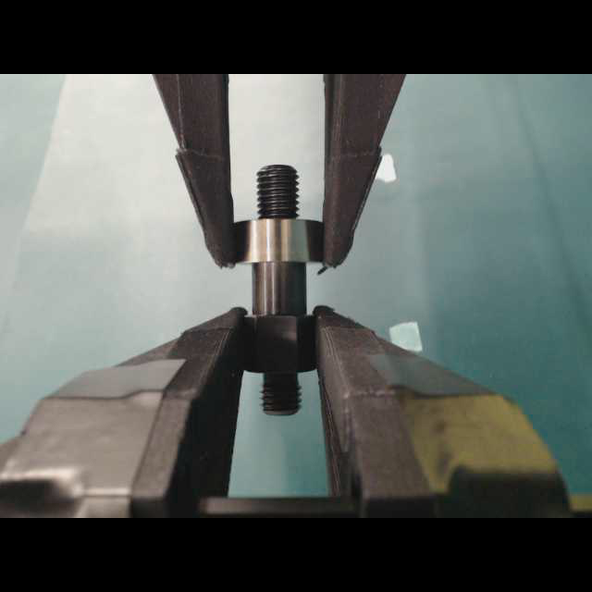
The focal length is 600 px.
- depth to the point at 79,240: 26.5 cm
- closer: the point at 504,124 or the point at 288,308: the point at 288,308
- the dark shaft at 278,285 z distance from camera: 15.9 cm
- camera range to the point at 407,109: 26.5 cm
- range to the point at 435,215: 23.6 cm
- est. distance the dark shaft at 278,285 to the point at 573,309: 11.2 cm
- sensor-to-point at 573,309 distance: 20.8 cm
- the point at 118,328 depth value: 23.8 cm
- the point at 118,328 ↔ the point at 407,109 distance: 15.6 cm
